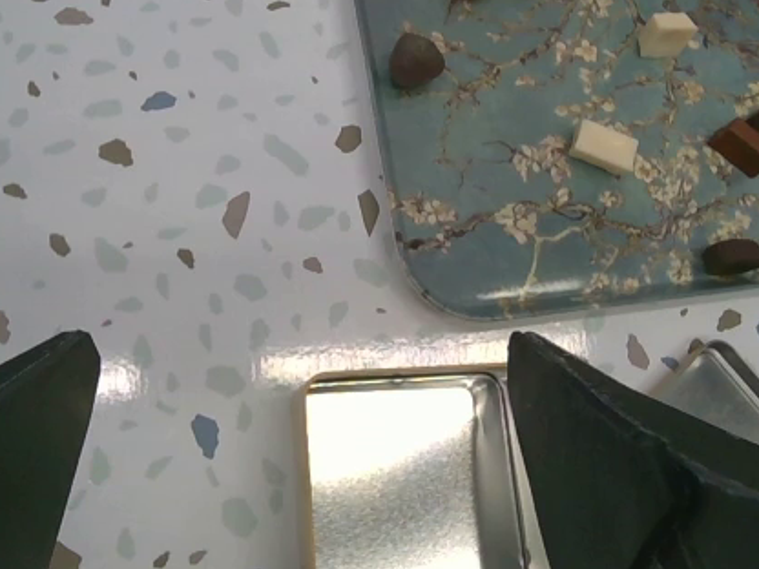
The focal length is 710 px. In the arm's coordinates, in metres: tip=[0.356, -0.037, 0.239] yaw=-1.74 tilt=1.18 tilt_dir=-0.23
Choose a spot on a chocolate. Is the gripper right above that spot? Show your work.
Chocolate: at (730, 258)
Going straight down, the gripper lands at: (252, 424)
Offset right in the picture: about 0.266 m
Offset up in the picture: about 0.092 m
Picture right, in the arm's axes = (cos(yaw), sin(yaw)) = (cos(-1.74), sin(-1.74)) = (-0.168, -0.986)
Picture up, in the arm's axes = (-sin(yaw), cos(yaw)) = (0.986, -0.168)
Move = offset right * picture right + offset up * picture up = 0.266 * (-0.168, -0.986) + 0.092 * (0.986, -0.168) = (0.046, -0.278) m
Target = tip + move = (0.356, -0.037) + (0.046, -0.278) = (0.402, -0.315) m
Length of the move = sqrt(0.046^2 + (-0.278)^2) = 0.282 m
Lined up (within 0.02 m)? 0.282 >= 0.02, so no
